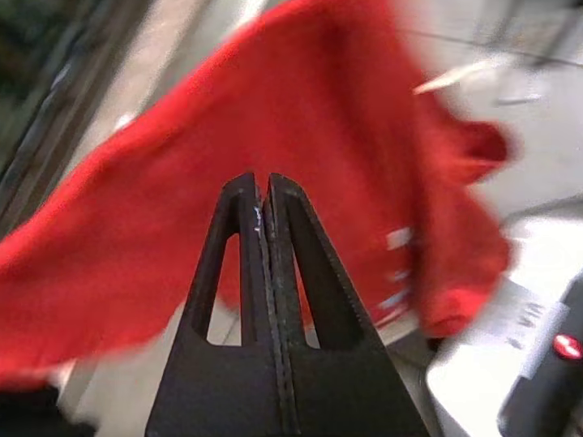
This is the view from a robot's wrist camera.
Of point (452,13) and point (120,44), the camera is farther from point (452,13).
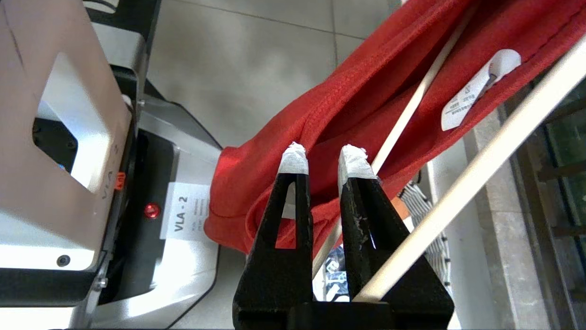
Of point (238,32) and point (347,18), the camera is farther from point (347,18).
